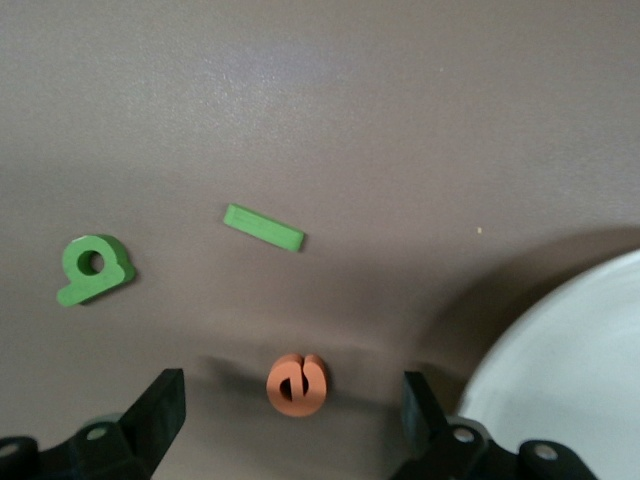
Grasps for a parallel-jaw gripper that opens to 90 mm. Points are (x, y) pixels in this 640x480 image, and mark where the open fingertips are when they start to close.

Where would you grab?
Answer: [[67, 217], [116, 314]]

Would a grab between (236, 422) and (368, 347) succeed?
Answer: Yes

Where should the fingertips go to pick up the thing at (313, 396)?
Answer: [[243, 371], [351, 395]]

